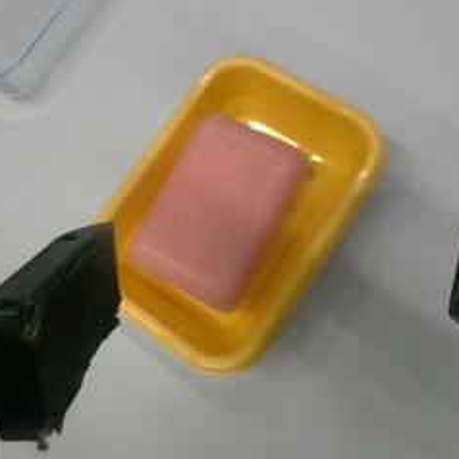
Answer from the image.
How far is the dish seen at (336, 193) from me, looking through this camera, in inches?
7.5 inches.

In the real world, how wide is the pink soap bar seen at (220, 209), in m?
0.051 meters.

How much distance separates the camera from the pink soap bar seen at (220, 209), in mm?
175 millimeters.

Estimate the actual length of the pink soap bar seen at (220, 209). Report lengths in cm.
7.5 centimeters.

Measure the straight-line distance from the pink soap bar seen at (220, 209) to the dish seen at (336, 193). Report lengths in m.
0.055 meters.

